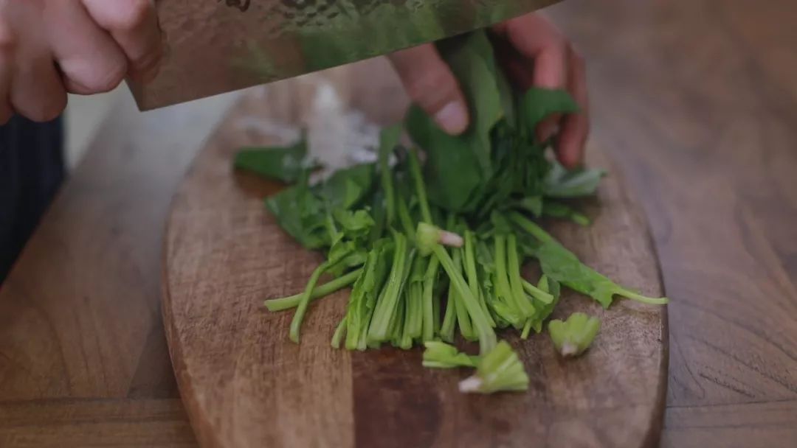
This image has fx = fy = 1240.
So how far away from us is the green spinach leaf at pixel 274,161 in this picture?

Roughly 660 millimeters.

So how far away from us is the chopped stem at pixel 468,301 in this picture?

Roughly 549 millimeters.

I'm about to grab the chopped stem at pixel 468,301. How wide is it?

Roughly 5 millimeters.

